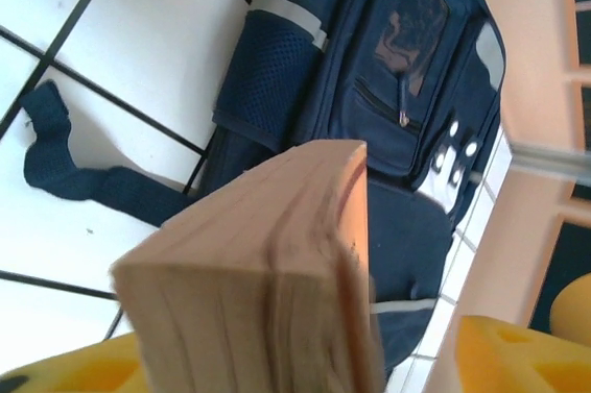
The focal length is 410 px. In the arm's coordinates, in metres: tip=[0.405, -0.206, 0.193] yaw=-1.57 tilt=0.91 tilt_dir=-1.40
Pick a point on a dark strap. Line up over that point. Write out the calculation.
Dark strap: pixel (119, 188)
Going straight down, the gripper lands at: (60, 186)
Offset right in the picture ≈ 0.031 m
Offset up in the picture ≈ -0.011 m
Picture right, in the arm's axes = (cos(yaw), sin(yaw)) = (cos(-1.57), sin(-1.57)) = (0.001, -1.000)
Picture up, in the arm's axes = (-sin(yaw), cos(yaw)) = (1.000, 0.001)
Move = offset right × picture right + offset up × picture up = 0.031 × (0.001, -1.000) + (-0.011) × (1.000, 0.001) = (-0.011, -0.031) m
New position = tip + move = (0.405, -0.206) + (-0.011, -0.031) = (0.394, -0.237) m
Distance to move = √((-0.011)² + (-0.031)²) = 0.033 m
Lined up before the move (within 0.02 m)? 0.033 ≥ 0.02, so no
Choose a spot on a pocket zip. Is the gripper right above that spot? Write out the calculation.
Pocket zip: pixel (414, 127)
Going straight down, the gripper lands at: (60, 186)
Offset right in the picture ≈ 0.253 m
Offset up in the picture ≈ -0.006 m, ignoring height (the point only appears above the landing spot because of the viewpoint)
Picture right, in the arm's axes = (cos(yaw), sin(yaw)) = (cos(-1.57), sin(-1.57)) = (0.001, -1.000)
Picture up, in the arm's axes = (-sin(yaw), cos(yaw)) = (1.000, 0.001)
Move = offset right × picture right + offset up × picture up = 0.253 × (0.001, -1.000) + (-0.006) × (1.000, 0.001) = (-0.006, -0.253) m
New position = tip + move = (0.405, -0.206) + (-0.006, -0.253) = (0.399, -0.459) m
Distance to move = √((-0.006)² + (-0.253)²) = 0.253 m
Lined up (within 0.02 m)? 0.253 ≥ 0.02, so no
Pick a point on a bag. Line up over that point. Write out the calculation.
Bag: pixel (370, 42)
Going straight down, the gripper lands at: (60, 186)
Offset right in the picture ≈ 0.185 m
Offset up in the picture ≈ 0.063 m
Picture right, in the arm's axes = (cos(yaw), sin(yaw)) = (cos(-1.57), sin(-1.57)) = (0.001, -1.000)
Picture up, in the arm's axes = (-sin(yaw), cos(yaw)) = (1.000, 0.001)
Move = offset right × picture right + offset up × picture up = 0.185 × (0.001, -1.000) + 0.063 × (1.000, 0.001) = (0.063, -0.185) m
New position = tip + move = (0.405, -0.206) + (0.063, -0.185) = (0.468, -0.391) m
Distance to move = √(0.063² + (-0.185)²) = 0.195 m
Lined up before the move (within 0.02 m)? 0.195 ≥ 0.02, so no
